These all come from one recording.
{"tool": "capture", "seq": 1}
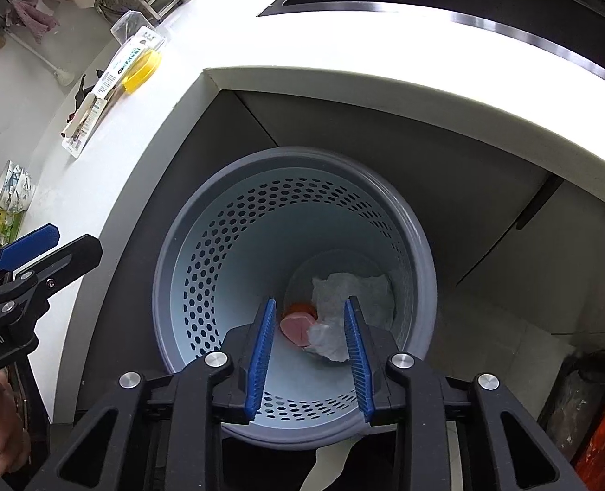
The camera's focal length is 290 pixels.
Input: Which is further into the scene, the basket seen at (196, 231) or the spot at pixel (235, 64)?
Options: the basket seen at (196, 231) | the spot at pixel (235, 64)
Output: the basket seen at (196, 231)
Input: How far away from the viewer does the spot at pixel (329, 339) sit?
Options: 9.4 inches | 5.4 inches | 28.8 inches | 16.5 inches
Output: 16.5 inches
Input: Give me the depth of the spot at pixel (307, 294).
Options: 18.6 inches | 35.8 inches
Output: 18.6 inches
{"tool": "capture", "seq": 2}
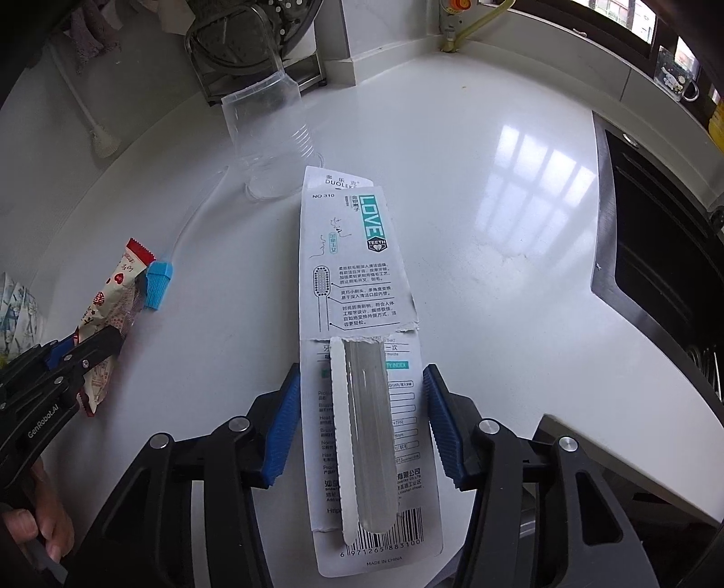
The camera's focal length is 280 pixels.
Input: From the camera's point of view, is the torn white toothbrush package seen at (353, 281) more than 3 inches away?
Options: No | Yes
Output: Yes
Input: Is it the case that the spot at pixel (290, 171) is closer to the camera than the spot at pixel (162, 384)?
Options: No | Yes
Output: No
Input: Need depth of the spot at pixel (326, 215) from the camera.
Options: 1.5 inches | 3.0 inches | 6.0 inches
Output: 6.0 inches
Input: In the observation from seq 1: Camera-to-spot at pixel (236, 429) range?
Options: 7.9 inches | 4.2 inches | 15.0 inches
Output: 7.9 inches
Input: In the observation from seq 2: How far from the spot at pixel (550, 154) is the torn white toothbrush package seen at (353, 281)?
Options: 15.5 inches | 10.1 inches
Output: 10.1 inches
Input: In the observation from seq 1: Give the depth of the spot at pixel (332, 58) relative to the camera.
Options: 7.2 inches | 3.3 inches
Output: 7.2 inches
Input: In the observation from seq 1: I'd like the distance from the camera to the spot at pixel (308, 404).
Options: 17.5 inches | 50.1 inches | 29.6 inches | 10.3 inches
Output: 10.3 inches
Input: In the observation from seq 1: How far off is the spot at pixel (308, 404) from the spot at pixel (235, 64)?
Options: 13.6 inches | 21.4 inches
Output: 13.6 inches
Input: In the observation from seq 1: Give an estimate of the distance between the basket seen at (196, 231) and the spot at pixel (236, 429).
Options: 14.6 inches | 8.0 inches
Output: 8.0 inches
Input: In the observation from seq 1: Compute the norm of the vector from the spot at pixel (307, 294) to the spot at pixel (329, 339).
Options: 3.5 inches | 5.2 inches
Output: 3.5 inches
